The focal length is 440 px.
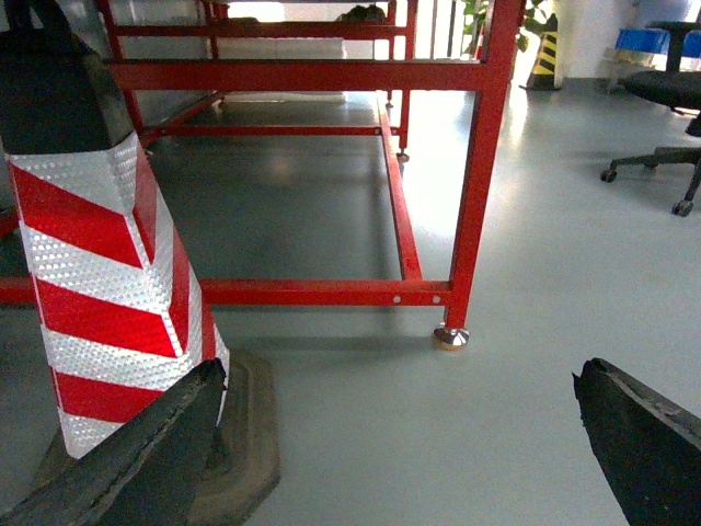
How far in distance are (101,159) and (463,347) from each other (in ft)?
2.578

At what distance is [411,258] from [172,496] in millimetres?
962

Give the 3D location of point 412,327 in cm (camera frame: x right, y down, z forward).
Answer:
(13.2, 12.8, 105.2)

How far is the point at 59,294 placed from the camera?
1.652ft

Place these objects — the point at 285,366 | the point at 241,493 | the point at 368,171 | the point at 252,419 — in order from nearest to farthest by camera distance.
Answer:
the point at 241,493
the point at 252,419
the point at 285,366
the point at 368,171

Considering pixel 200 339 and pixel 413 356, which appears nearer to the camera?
pixel 200 339

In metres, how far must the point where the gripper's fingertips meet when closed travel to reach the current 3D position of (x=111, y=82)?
0.487

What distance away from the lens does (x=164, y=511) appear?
76 mm

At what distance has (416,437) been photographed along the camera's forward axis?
2.543 feet

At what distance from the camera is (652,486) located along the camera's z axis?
0.258 feet

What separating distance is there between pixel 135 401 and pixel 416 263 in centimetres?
64.6

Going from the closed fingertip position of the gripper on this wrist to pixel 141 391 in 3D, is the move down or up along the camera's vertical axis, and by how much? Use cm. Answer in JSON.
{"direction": "down", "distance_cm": 12.7}

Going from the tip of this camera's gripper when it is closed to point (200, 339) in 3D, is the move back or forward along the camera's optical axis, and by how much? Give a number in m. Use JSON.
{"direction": "forward", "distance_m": 0.532}

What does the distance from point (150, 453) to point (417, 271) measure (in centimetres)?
92.7

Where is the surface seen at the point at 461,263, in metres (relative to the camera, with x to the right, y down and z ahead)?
(0.206, -0.019, 0.870)

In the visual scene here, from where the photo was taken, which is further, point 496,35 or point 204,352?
point 496,35

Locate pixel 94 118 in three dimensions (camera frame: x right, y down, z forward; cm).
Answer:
(-25.8, -15.3, 43.2)

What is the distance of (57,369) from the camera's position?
21.50 inches

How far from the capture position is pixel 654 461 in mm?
78

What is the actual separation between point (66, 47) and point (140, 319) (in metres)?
0.292

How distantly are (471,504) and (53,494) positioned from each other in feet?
2.364

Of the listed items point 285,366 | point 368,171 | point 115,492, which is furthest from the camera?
point 368,171

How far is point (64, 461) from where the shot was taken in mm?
691

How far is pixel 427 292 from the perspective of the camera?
91.4 centimetres

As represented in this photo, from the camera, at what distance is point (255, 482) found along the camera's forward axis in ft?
2.193

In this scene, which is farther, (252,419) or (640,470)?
(252,419)

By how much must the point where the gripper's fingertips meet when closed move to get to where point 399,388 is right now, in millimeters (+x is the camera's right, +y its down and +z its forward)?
(75, 206, 777)
